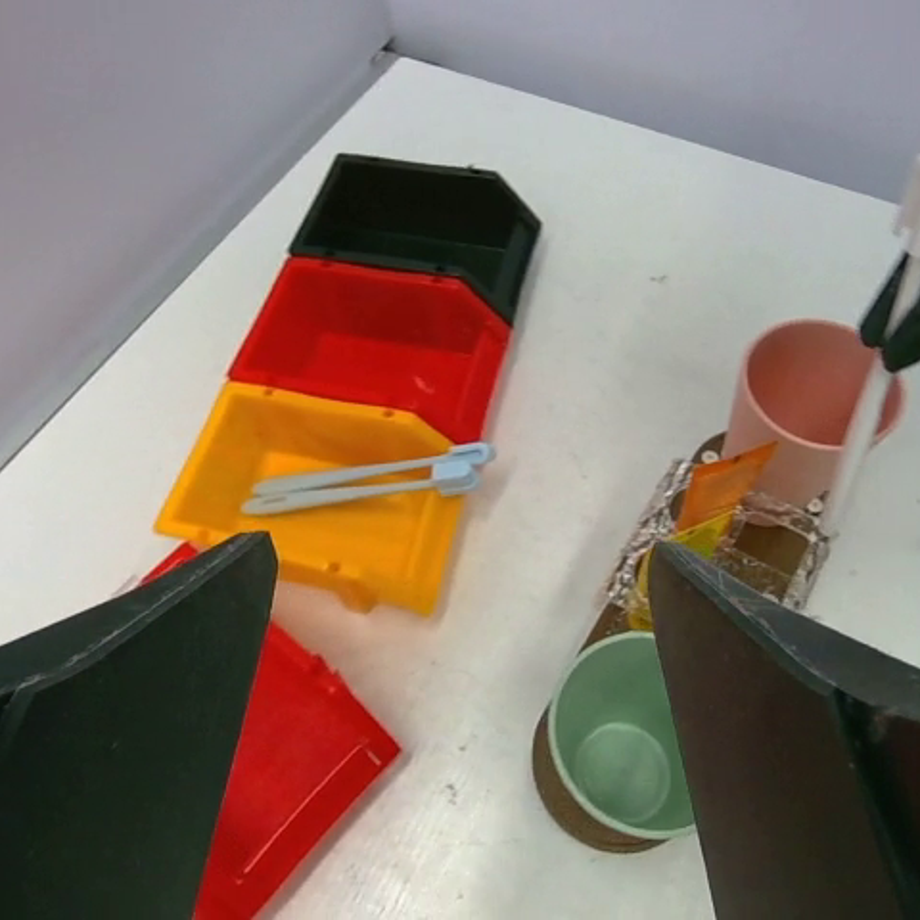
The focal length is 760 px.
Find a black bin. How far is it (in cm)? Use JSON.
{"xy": [455, 221], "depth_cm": 66.4}
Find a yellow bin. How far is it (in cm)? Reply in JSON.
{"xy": [378, 551], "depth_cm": 53.9}
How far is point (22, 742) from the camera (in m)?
0.071
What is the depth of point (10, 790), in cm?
7.0
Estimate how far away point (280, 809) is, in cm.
45.9
